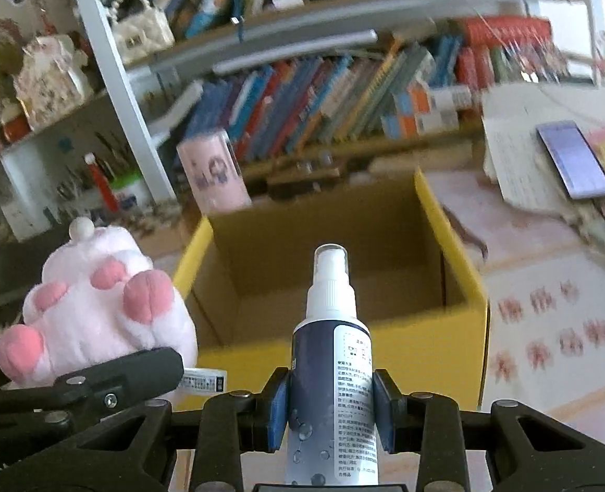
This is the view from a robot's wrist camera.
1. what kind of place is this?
it looks like a cluttered desk or table with shelves of books behind it.
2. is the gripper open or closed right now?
closed around a bottle
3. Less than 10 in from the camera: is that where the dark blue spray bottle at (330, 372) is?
yes
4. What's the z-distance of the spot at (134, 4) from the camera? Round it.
23 in
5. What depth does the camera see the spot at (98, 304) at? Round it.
5 in
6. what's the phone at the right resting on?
some white paper
